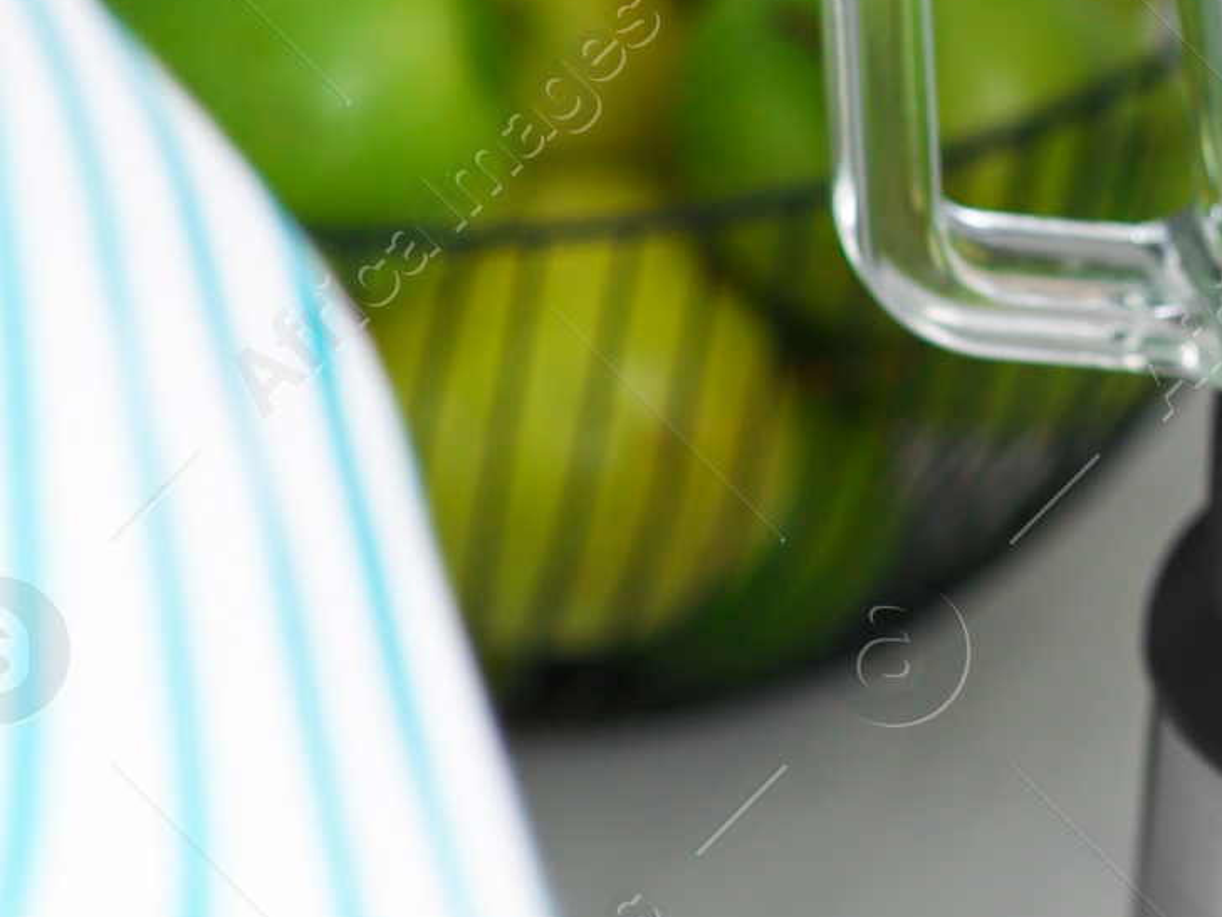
Can you estimate how wide the green apple at pixel (590,419) actually is?
A) 12.7 centimetres
B) 7.6 centimetres
=> B
What is the distance between the camera and the wire fruit basket?
A) 29.0 centimetres
B) 50.8 centimetres
C) 88.8 centimetres
=> C
Where along the depth axis is the green apple at pixel (590,419), counting from the camera?
A) 53.8 centimetres
B) 143.7 centimetres
C) 87.9 centimetres
D) 32.9 centimetres
=> C
